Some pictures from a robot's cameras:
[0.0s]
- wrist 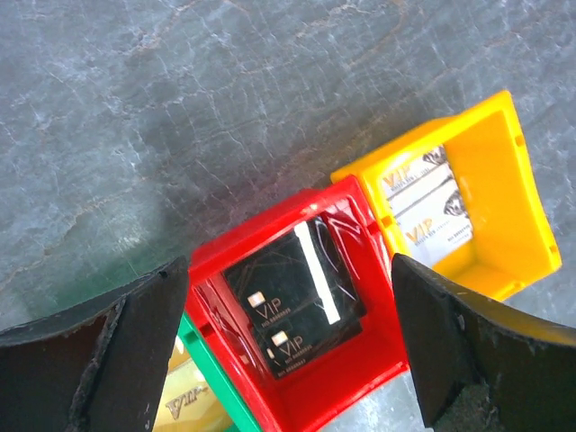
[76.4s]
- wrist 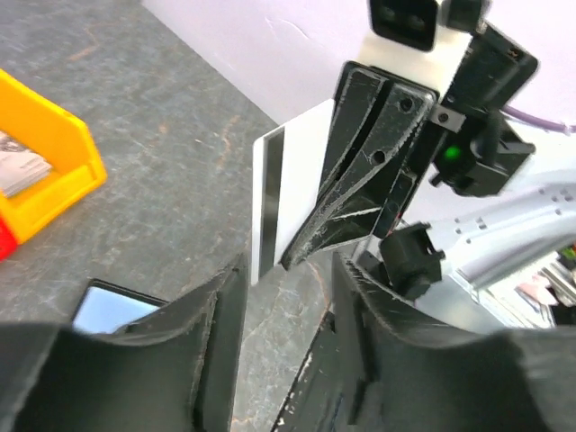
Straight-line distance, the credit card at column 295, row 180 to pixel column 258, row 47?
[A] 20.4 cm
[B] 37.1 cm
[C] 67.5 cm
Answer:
[C]
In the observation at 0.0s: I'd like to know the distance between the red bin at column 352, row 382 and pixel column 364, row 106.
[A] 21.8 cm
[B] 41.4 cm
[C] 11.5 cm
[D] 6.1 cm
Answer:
[A]
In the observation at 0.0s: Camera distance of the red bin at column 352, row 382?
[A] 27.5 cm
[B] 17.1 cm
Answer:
[A]
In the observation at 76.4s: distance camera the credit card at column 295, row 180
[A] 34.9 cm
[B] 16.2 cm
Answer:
[B]
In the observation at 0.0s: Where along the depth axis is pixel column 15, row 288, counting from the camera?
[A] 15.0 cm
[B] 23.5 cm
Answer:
[B]
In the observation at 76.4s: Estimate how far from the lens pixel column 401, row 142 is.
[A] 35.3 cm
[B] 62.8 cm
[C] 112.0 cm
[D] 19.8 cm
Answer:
[D]
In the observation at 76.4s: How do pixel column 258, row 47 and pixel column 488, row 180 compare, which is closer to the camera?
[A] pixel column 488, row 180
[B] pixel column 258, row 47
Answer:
[A]
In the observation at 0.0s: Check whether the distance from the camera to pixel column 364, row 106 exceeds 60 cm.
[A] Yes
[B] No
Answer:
[B]
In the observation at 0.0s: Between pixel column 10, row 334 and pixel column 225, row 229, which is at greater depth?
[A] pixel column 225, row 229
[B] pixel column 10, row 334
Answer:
[A]
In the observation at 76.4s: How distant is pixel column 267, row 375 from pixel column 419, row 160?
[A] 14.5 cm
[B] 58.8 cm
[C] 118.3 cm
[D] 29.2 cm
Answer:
[D]
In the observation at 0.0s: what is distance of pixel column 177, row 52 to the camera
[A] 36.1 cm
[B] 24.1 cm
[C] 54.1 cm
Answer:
[B]
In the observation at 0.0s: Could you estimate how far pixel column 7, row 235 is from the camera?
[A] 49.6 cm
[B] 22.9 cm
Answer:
[B]
